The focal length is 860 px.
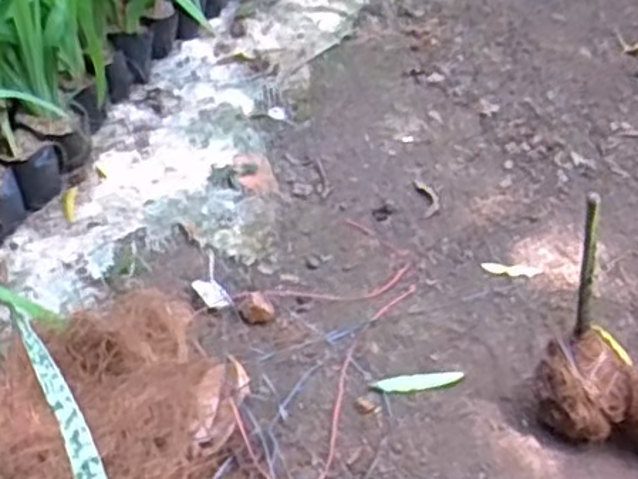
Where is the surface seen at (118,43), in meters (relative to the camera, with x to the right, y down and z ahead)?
(-0.283, -0.277, 1.206)

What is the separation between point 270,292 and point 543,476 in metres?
0.368

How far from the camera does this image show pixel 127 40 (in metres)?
1.215

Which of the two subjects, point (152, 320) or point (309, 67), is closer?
point (152, 320)

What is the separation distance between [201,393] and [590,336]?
39.7 centimetres

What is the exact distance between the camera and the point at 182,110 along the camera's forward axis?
124.7 cm

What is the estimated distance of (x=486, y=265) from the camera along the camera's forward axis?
42.98 inches

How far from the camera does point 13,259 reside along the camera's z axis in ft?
3.271

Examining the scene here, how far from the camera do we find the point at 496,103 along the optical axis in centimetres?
134.9

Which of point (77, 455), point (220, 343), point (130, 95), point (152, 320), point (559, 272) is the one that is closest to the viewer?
point (77, 455)

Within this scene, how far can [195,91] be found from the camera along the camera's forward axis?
4.199 ft

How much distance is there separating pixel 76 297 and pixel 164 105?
1.253 ft

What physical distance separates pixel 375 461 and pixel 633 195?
23.41 inches

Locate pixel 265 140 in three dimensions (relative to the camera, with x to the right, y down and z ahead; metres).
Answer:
(-0.078, -0.143, 1.231)

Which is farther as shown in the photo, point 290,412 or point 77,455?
point 290,412

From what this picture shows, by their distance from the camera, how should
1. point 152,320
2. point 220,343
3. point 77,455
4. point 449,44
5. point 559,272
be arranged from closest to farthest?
1. point 77,455
2. point 152,320
3. point 220,343
4. point 559,272
5. point 449,44

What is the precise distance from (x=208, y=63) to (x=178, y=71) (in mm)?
54

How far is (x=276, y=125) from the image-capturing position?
1.263 meters

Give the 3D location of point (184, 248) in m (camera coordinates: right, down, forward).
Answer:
(-0.167, 0.010, 1.058)

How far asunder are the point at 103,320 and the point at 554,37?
3.291ft

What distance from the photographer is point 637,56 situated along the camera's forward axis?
146.9 cm

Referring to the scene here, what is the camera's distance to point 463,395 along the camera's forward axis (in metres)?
0.947
